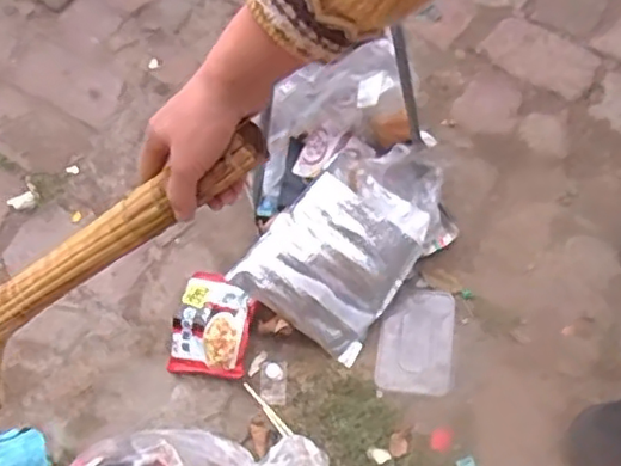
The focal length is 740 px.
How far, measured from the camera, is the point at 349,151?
115.4cm

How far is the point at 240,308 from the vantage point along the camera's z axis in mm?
1081

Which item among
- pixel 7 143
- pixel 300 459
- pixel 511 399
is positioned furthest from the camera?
pixel 7 143

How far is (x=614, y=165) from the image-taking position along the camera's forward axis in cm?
119.5

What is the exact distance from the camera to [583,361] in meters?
1.064

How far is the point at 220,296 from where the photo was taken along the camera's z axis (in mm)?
1090

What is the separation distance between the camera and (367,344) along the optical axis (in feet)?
3.597

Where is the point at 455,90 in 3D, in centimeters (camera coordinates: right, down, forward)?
(25.6, -25.2, 129.8)

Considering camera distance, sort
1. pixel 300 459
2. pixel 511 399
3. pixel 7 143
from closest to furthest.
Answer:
pixel 300 459 < pixel 511 399 < pixel 7 143

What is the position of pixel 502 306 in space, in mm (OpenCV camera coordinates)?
(289, 111, 1105)

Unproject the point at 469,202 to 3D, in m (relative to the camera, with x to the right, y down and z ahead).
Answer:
(0.255, -0.049, 1.177)

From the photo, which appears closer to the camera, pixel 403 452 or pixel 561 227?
pixel 403 452

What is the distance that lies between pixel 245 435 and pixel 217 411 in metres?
0.054

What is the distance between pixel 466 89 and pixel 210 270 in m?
0.555

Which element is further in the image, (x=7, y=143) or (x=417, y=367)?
(x=7, y=143)

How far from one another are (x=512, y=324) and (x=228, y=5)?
2.406 ft

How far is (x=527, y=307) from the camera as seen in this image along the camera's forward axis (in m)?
1.102

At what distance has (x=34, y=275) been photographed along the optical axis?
2.187ft

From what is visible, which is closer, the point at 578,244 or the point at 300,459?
the point at 300,459

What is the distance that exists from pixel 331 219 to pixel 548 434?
434 millimetres

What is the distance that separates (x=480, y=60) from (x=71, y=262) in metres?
0.909

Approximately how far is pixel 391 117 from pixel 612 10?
0.511 metres

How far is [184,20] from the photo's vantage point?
133.9 cm
